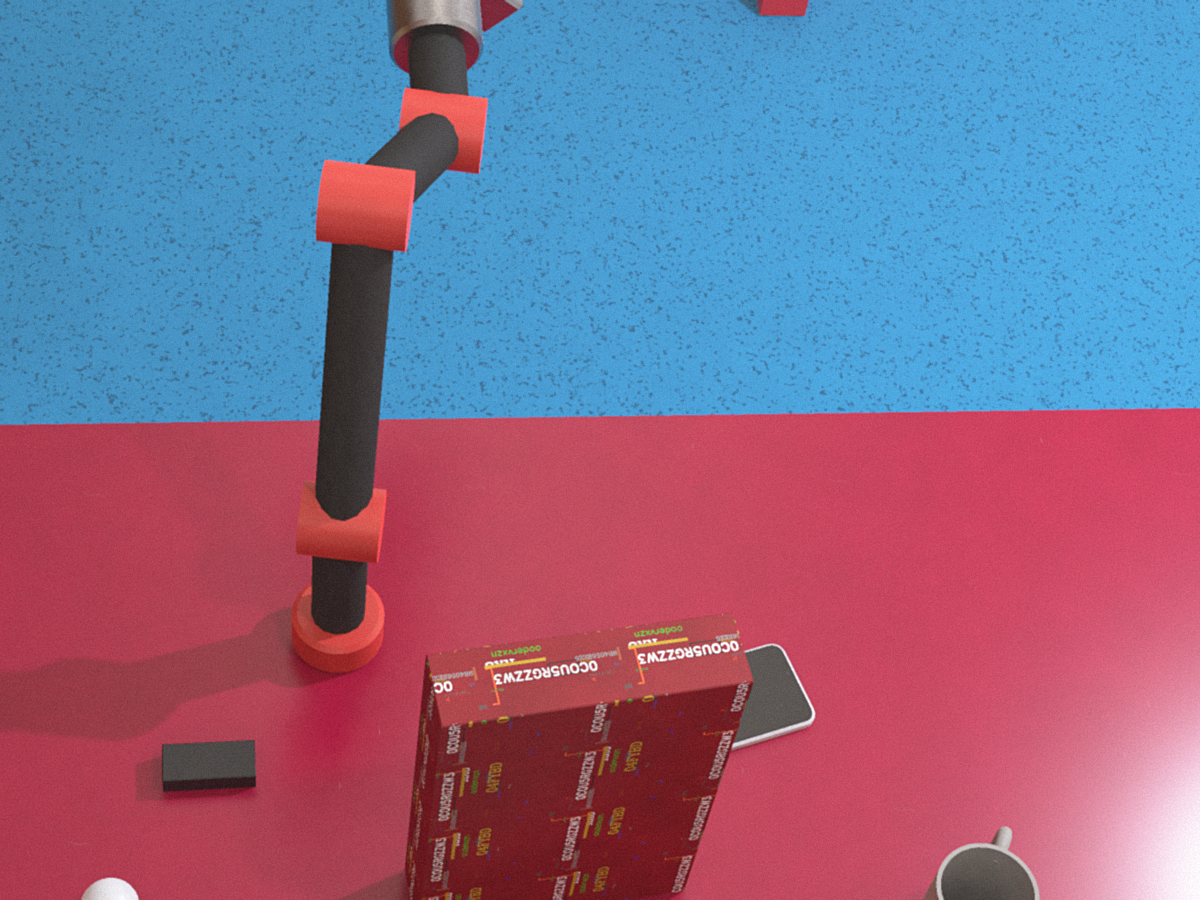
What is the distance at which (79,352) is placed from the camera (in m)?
2.64

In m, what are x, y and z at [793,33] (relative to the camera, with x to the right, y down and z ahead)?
(0.267, -0.575, 3.101)

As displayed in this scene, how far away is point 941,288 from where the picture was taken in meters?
2.85

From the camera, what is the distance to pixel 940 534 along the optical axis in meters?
1.82

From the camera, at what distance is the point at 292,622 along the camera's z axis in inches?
65.85

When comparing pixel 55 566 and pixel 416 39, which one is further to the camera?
pixel 55 566

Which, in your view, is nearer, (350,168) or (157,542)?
(350,168)

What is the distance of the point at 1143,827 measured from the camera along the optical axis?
5.533ft

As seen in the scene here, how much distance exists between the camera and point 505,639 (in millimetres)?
1720

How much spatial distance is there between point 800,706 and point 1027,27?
5.638 feet

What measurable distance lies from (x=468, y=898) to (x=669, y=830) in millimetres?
147

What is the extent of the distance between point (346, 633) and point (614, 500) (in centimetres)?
26.3

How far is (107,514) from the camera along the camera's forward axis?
1745 mm

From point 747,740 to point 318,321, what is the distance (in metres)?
1.18

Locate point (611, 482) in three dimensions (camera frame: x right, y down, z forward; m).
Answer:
(0.009, 0.026, 1.818)

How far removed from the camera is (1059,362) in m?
2.81
